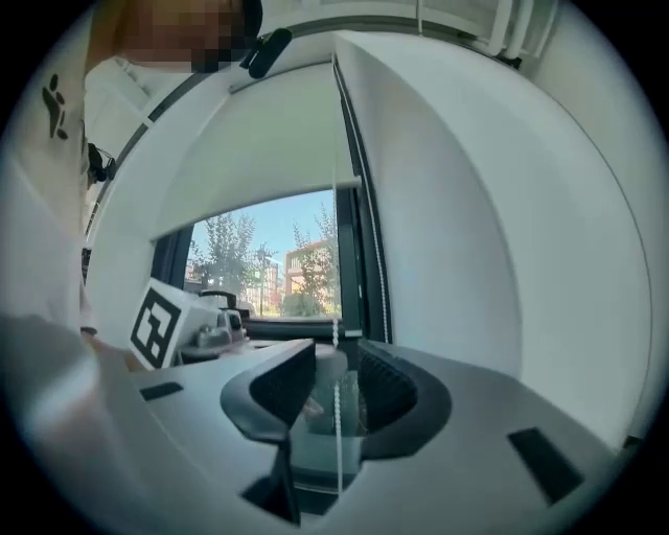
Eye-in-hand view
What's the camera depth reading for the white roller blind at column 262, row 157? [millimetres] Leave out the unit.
346
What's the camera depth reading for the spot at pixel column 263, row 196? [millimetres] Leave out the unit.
308
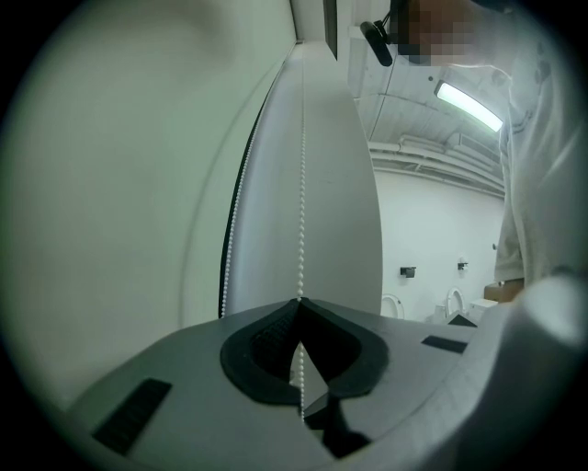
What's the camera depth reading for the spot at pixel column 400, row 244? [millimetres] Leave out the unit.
1535
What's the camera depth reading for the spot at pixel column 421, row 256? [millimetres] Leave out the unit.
1446
